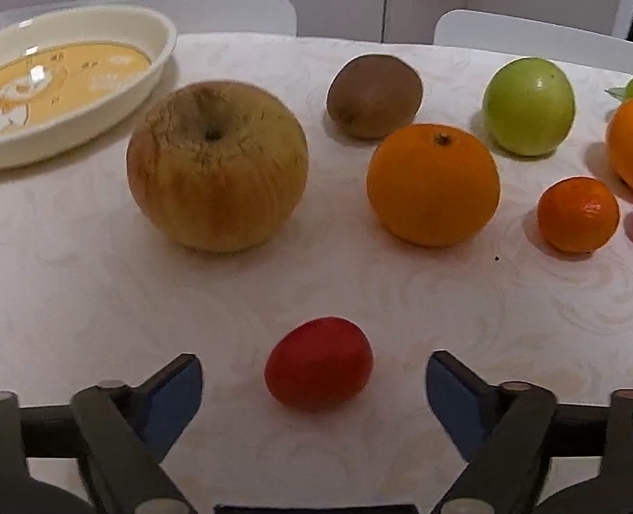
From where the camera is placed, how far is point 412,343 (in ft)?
0.62

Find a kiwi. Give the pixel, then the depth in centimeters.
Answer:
[374, 95], 26.1 centimeters

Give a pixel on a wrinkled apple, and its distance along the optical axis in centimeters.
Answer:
(218, 166), 17.8 centimeters

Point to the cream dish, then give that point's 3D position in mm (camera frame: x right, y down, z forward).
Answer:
(46, 89), at (-191, -118, 316)

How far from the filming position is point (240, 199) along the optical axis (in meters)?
0.18

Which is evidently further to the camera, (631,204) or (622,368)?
(631,204)

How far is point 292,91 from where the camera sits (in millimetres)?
317

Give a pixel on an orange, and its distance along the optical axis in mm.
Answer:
[432, 185], 200 mm

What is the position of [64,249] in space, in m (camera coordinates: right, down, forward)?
(-0.116, -0.003, 0.220)

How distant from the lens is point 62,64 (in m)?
0.34

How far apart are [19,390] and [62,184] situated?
12.4 cm

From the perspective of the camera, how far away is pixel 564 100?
246 millimetres

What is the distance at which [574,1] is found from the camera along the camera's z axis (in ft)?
1.56

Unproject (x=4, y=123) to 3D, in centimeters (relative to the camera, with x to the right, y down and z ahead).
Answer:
(-20.5, -8.6, 28.7)

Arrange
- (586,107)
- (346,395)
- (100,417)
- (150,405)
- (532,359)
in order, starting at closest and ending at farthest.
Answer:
(100,417) → (150,405) → (346,395) → (532,359) → (586,107)

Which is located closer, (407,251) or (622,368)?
(622,368)

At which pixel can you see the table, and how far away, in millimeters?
(11, 293), 201 millimeters

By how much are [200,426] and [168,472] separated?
2.0cm

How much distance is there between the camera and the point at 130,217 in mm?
235

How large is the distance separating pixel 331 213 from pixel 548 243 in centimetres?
10.4

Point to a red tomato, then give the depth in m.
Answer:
(318, 373), 0.157 m

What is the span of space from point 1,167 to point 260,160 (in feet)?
0.61

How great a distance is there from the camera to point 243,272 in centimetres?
21.2
